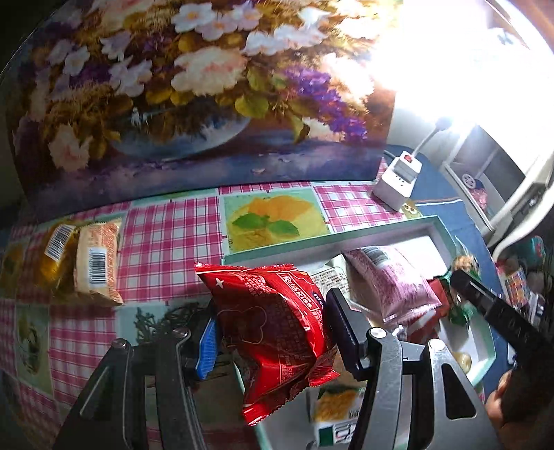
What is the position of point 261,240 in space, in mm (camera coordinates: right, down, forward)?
(-15, 3, 226)

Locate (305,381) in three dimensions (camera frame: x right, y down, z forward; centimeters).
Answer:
(1.4, 6.7, 8.1)

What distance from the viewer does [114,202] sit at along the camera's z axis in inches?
9.05

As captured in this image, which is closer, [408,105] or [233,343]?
[233,343]

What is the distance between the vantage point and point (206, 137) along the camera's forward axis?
0.213m

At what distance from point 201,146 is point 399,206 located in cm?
27.7

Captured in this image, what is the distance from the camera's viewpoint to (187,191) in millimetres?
254

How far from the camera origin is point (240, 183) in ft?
0.867

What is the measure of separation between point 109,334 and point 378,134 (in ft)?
1.349

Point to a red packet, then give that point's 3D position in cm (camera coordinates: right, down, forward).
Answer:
[274, 332], at (-0.1, 4.2, 8.6)

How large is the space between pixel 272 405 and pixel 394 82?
35.3cm

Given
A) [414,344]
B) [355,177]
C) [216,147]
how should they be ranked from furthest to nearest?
[355,177] → [216,147] → [414,344]

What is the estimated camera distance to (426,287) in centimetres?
14.0

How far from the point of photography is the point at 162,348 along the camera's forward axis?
61mm

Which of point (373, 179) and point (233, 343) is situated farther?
point (373, 179)

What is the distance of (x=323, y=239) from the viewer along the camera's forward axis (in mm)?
202

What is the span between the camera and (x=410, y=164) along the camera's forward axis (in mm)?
259

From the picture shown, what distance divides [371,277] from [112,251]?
10.18 inches
